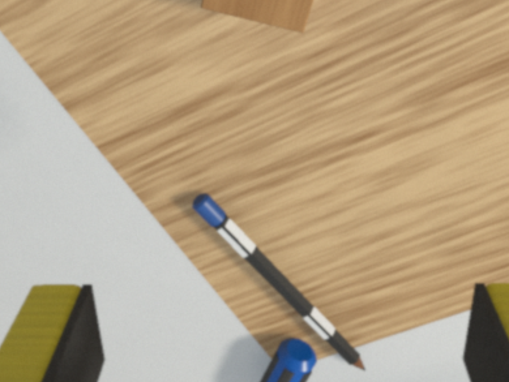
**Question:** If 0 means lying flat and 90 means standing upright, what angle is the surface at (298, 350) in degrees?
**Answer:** 90 degrees

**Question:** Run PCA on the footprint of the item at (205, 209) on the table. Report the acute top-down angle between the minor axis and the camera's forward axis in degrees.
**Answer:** 54 degrees

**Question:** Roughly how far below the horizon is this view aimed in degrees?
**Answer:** 52 degrees

